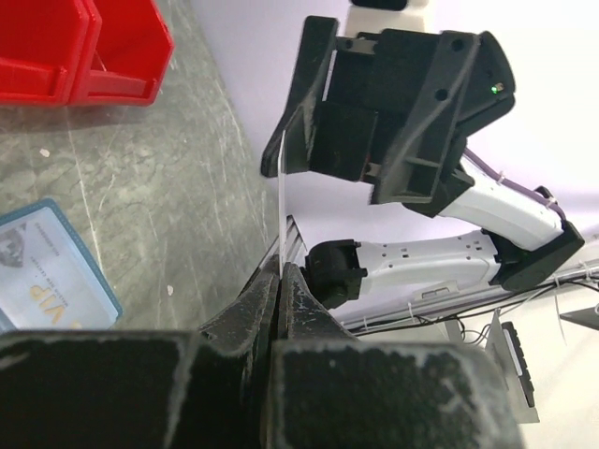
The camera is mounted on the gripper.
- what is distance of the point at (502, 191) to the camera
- 40cm
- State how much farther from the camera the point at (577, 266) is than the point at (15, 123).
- 48cm
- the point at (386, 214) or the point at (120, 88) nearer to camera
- the point at (120, 88)
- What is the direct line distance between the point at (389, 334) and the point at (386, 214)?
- 28cm
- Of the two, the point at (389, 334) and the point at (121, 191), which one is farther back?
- the point at (389, 334)
